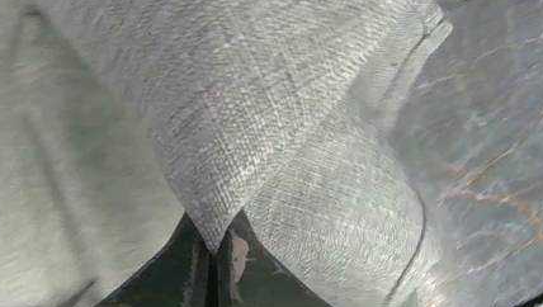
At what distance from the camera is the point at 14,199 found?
0.198 m

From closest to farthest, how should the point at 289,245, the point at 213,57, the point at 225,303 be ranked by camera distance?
the point at 225,303 < the point at 213,57 < the point at 289,245

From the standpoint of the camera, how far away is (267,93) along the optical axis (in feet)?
0.340

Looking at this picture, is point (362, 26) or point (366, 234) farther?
point (366, 234)

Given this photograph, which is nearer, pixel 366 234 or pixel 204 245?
pixel 204 245

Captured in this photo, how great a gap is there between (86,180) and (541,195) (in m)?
0.240

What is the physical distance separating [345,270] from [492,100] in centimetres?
13.9

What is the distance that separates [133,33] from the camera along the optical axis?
10.6 centimetres

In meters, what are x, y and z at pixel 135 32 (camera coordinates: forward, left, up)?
(0.106, 0.027, 0.024)

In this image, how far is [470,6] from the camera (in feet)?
0.806

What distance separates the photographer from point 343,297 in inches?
7.08

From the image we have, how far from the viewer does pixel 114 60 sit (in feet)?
0.356

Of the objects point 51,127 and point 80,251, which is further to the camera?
point 80,251

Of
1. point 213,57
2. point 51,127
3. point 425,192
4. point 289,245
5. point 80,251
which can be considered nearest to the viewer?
point 213,57

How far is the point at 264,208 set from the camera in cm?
16.2

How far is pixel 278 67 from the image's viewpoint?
0.343 feet

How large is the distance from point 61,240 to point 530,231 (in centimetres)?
25.0

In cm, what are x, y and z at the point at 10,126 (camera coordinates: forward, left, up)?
(18.8, 9.3, 1.0)

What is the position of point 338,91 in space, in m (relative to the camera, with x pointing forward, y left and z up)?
(0.110, -0.013, 0.012)

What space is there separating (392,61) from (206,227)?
156mm

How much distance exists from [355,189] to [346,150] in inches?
0.50

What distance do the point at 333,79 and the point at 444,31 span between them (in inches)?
6.14

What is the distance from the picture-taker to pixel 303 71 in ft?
0.347
